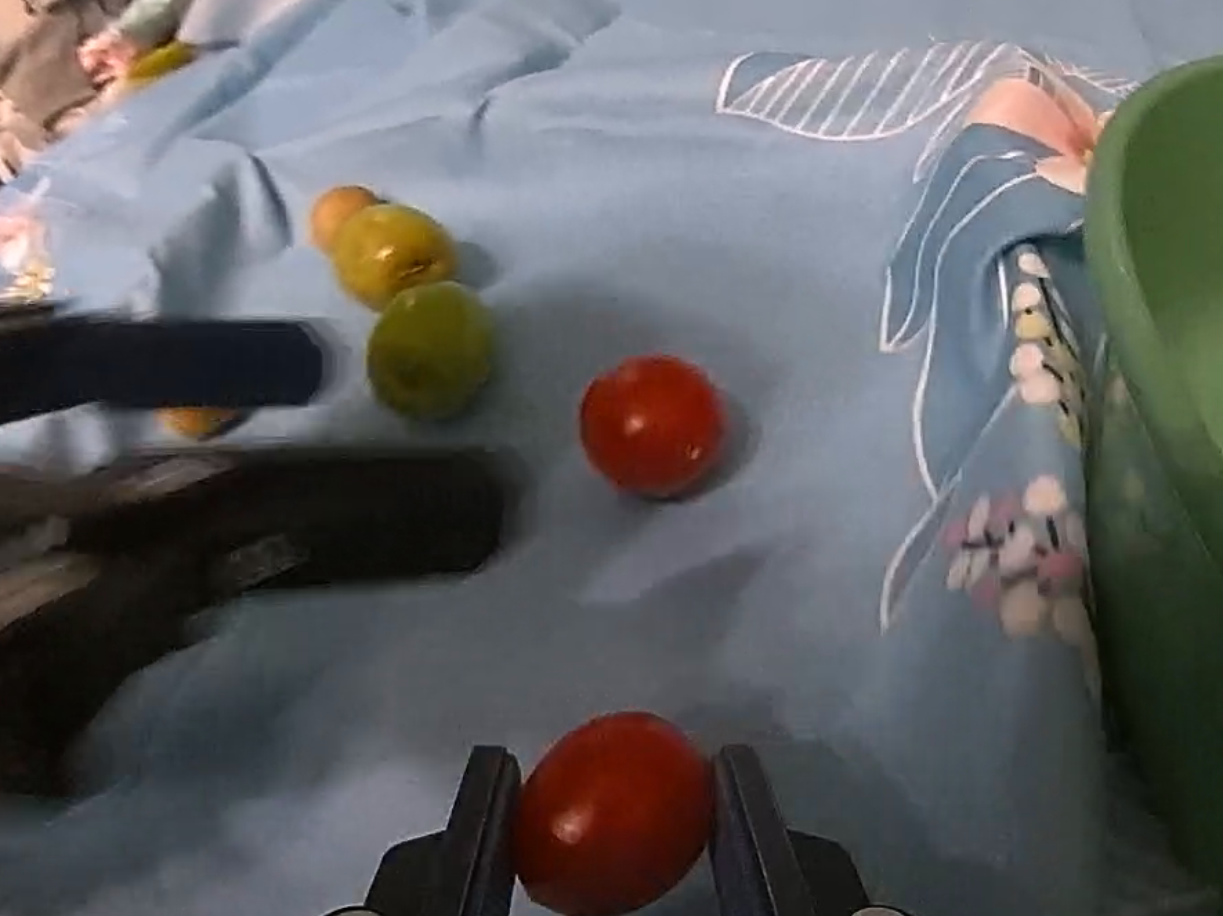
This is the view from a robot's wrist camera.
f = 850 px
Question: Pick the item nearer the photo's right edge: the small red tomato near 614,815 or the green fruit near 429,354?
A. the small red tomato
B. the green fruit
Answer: A

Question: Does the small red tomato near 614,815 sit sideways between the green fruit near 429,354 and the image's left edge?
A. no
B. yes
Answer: A

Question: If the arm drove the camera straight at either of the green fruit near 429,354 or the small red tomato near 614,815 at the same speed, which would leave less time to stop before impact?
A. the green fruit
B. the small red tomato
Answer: B

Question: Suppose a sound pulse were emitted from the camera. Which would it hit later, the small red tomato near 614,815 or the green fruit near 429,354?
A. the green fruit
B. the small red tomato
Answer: A

